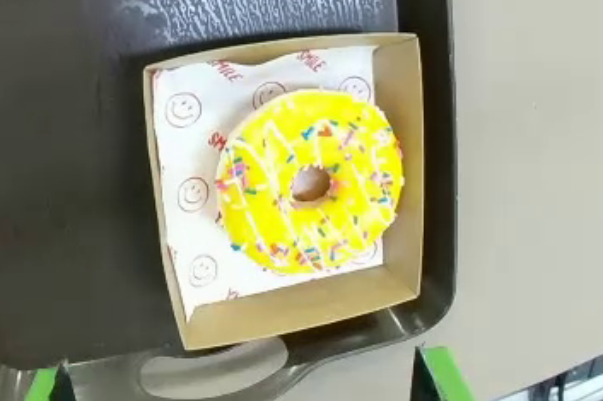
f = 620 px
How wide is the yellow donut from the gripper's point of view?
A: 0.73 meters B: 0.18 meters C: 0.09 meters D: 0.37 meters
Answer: C
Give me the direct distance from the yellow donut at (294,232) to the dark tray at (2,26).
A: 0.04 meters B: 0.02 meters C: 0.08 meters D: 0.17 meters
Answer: D
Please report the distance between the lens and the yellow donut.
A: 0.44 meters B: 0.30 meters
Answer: B
